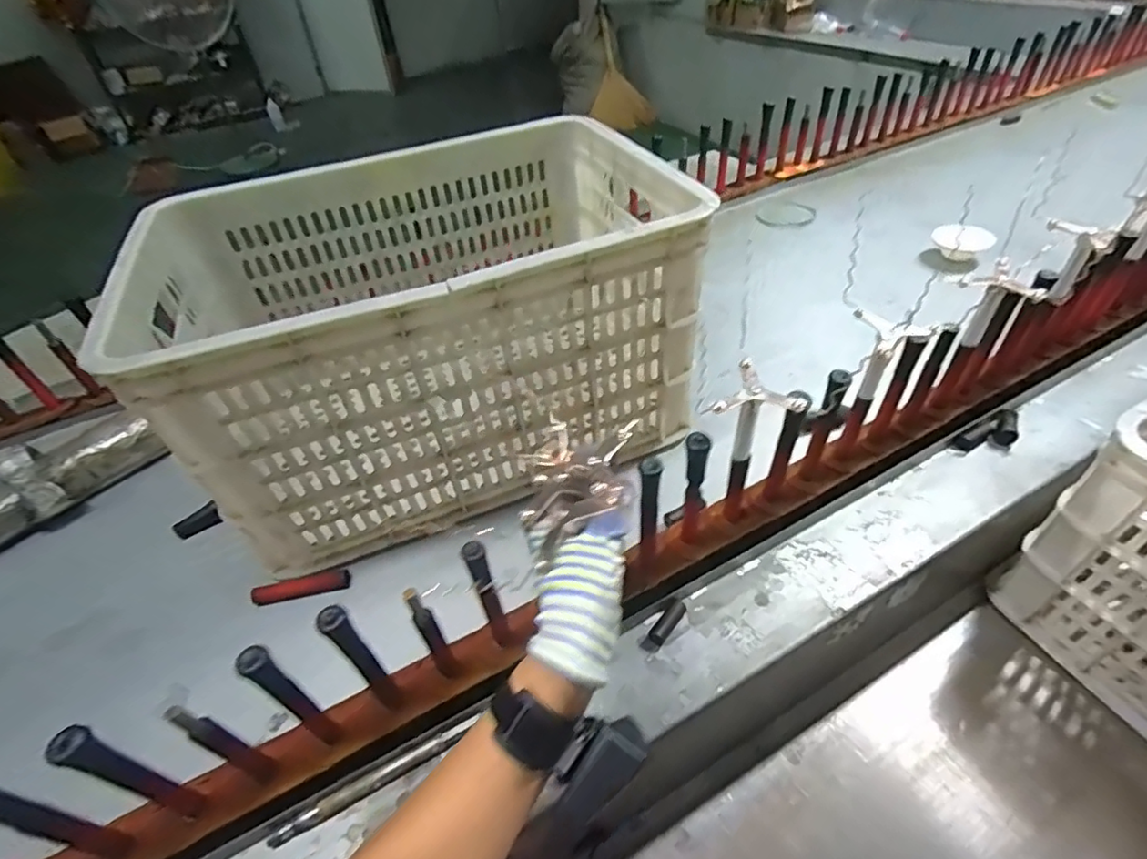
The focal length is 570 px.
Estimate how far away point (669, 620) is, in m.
0.525
